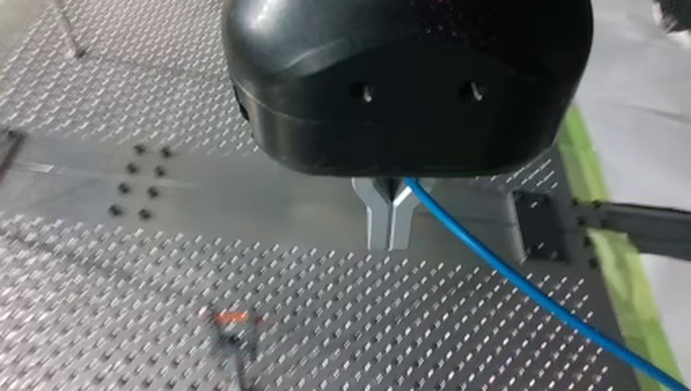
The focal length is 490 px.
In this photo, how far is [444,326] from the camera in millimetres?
493

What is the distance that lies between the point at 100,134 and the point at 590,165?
625 mm

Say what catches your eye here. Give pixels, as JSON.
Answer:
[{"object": "blue cable", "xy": [504, 272]}]

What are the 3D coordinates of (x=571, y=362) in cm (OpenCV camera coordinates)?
(21.7, 14.9, 49.0)

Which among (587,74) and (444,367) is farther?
(587,74)

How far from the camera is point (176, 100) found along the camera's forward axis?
0.635m

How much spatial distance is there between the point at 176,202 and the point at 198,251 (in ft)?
0.226

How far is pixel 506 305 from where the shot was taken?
0.519m

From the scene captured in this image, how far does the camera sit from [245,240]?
51.9 cm

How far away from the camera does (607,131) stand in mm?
721

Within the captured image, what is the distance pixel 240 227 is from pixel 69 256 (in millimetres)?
165

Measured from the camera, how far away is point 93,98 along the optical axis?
0.615 metres

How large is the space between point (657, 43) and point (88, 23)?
93.6 cm

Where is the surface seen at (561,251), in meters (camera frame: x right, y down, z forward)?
(0.242, 0.047, 0.571)

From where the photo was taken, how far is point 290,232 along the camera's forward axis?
1.747 feet

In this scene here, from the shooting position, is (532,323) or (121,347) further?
(532,323)

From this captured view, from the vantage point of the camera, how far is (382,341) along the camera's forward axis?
474 millimetres

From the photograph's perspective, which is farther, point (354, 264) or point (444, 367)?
point (354, 264)
